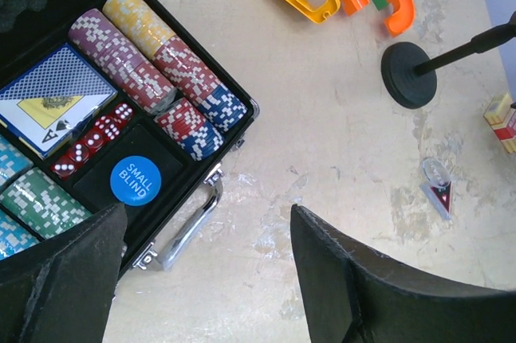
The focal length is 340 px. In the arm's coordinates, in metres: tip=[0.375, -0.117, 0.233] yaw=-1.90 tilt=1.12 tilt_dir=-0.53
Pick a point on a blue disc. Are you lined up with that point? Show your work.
Blue disc: at (135, 175)
Going straight down, the gripper lands at: (138, 224)
Gap right in the picture ≈ -0.004 m
Gap up in the picture ≈ 0.048 m
Picture right, in the arm's axes = (cos(yaw), sin(yaw)) = (cos(-1.90), sin(-1.90)) = (-0.323, -0.946)
Picture up, in the arm's axes = (-sin(yaw), cos(yaw)) = (0.946, -0.323)
Move = gap right × picture right + gap up × picture up = -0.004 × (-0.323, -0.946) + 0.048 × (0.946, -0.323) = (0.047, -0.012) m
Goal = tip + move = (0.375, -0.117) + (0.047, -0.012) = (0.422, -0.129) m
Length of the move = √(0.047² + (-0.012)²) = 0.049 m
Lined up (within 0.02 m)? 0.049 ≥ 0.02, so no
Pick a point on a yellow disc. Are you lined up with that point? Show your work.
Yellow disc: at (128, 12)
Going straight down, the gripper lands at: (138, 224)
Gap right in the picture ≈ -0.027 m
Gap up in the picture ≈ 0.202 m
Picture right, in the arm's axes = (cos(yaw), sin(yaw)) = (cos(-1.90), sin(-1.90)) = (-0.323, -0.946)
Picture up, in the arm's axes = (-sin(yaw), cos(yaw)) = (0.946, -0.323)
Move = gap right × picture right + gap up × picture up = -0.027 × (-0.323, -0.946) + 0.202 × (0.946, -0.323) = (0.200, -0.040) m
Goal = tip + move = (0.375, -0.117) + (0.200, -0.040) = (0.575, -0.157) m
Length of the move = √(0.200² + (-0.040)²) = 0.204 m
Lined up (within 0.02 m)? 0.204 ≥ 0.02, so no
